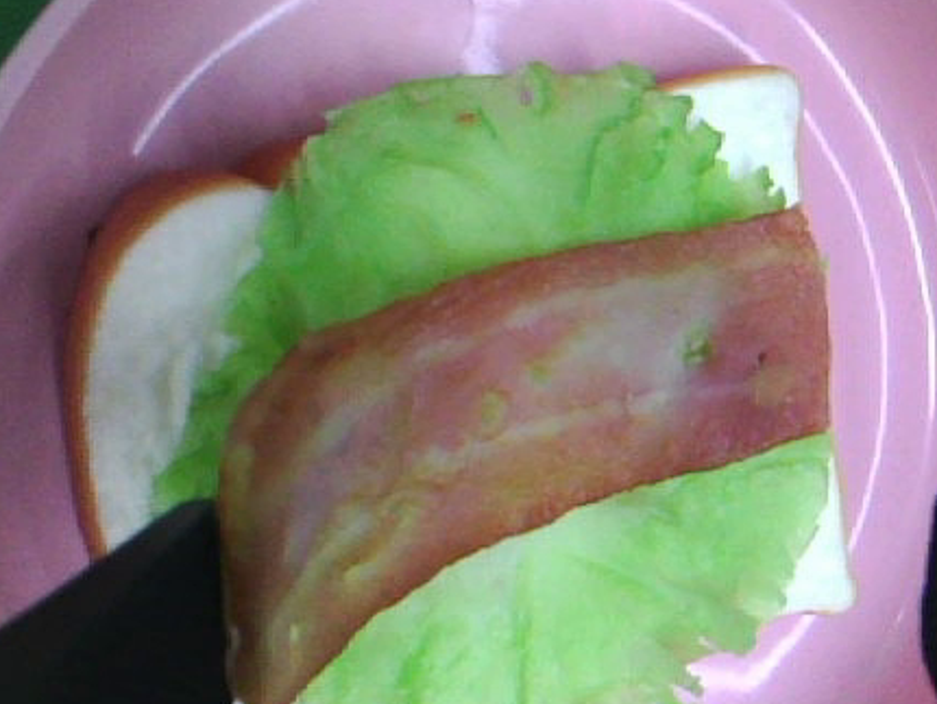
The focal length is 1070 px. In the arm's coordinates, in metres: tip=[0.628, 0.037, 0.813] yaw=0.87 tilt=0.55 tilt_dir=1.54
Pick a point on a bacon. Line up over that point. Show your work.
Bacon: pixel (434, 428)
Spot straight below the gripper: (483, 510)
Error right in the image ≈ -0.007 m
Error up in the image ≈ 0.012 m
Image right, in the arm's axes = (cos(yaw), sin(yaw)) = (cos(0.87), sin(0.87)) = (0.645, 0.764)
Image up, in the arm's axes = (-sin(yaw), cos(yaw)) = (-0.764, 0.645)
Move = error right · image right + error up · image up = -0.007 · (0.645, 0.764) + 0.012 · (-0.764, 0.645) = (-0.014, 0.002) m
Goal = tip + move = (0.628, 0.037) + (-0.014, 0.002) = (0.614, 0.039) m
Distance to move = √((-0.014)² + 0.002²) = 0.014 m
Lined up to begin with (within 0.02 m)? 0.014 < 0.02, so yes
